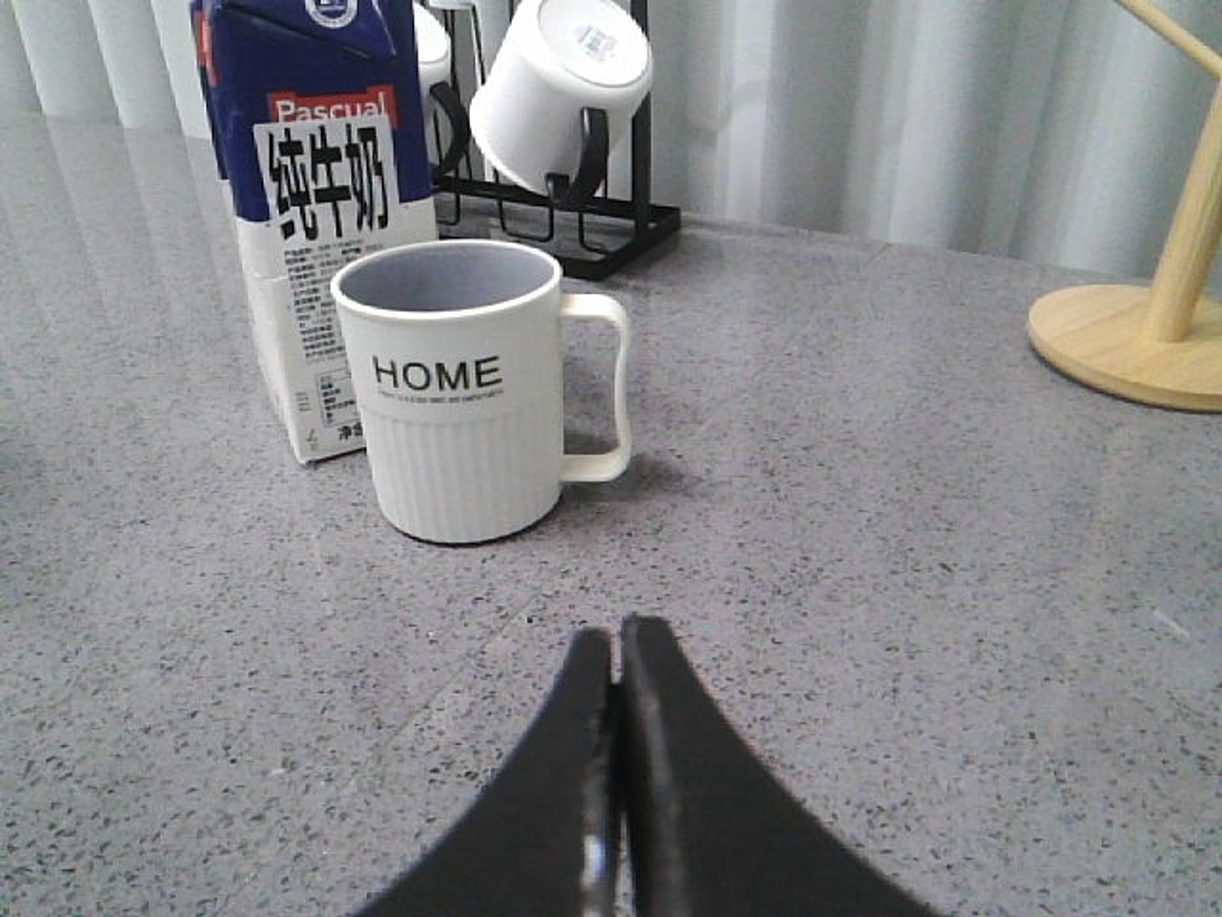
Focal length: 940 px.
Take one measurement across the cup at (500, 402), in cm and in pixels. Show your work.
Physical size ≈ 11.2 cm
Endpoints: (465, 240), (527, 526)
Size in the image = sqrt((527 - 465)^2 + (526 - 240)^2) = 293 px
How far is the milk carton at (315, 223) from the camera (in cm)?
35.9
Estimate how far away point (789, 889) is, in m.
0.063
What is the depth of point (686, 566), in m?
0.348
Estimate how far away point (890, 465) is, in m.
0.407
